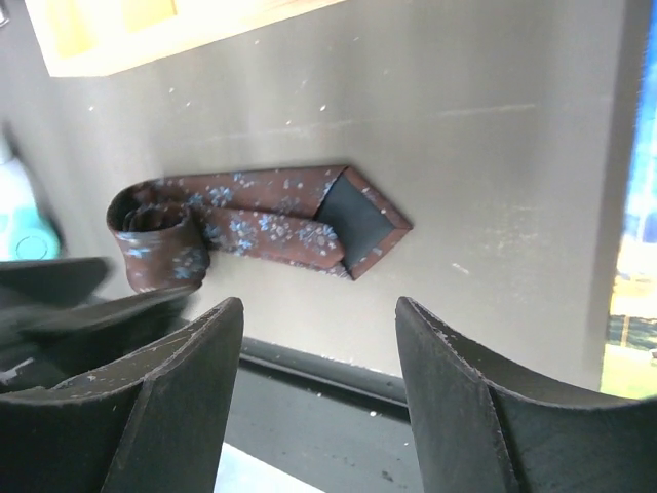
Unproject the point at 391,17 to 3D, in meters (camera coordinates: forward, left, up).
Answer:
(0.216, -0.034, 0.125)

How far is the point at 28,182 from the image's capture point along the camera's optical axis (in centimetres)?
51.0

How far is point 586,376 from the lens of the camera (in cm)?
22.2

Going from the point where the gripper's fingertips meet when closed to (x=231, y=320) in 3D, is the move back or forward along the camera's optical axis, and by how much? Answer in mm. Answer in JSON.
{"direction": "back", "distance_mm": 20}

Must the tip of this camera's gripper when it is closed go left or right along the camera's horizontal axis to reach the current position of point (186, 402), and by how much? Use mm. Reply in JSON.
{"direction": "left", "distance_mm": 27}

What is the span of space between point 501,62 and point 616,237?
4.01 inches

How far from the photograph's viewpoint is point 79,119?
418 millimetres

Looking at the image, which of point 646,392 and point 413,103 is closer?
point 646,392

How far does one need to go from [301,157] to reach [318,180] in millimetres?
23

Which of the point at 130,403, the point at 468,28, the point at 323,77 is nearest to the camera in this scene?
the point at 130,403

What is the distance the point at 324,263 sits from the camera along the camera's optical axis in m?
0.285

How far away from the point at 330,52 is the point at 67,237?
0.462 metres

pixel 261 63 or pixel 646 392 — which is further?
pixel 261 63

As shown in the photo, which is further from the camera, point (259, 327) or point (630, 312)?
point (259, 327)

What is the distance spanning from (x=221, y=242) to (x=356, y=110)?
16.8 cm

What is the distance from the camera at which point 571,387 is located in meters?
0.071

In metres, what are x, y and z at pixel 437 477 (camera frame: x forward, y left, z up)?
(0.095, -0.026, -0.054)

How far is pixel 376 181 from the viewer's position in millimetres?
253

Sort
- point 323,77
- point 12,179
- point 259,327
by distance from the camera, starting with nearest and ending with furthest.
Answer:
point 323,77
point 259,327
point 12,179

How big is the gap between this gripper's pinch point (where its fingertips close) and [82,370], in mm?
102

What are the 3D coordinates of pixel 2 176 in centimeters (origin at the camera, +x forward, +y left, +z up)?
(49.7, 40.7, 9.2)

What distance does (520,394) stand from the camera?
0.211ft

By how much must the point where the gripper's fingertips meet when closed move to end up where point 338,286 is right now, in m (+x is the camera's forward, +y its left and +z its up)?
(0.151, -0.011, -0.007)

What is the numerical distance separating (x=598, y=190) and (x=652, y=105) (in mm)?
44

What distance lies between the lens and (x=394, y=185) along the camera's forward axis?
247 mm

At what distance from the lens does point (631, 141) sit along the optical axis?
0.177m

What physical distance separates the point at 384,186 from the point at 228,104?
0.138 metres
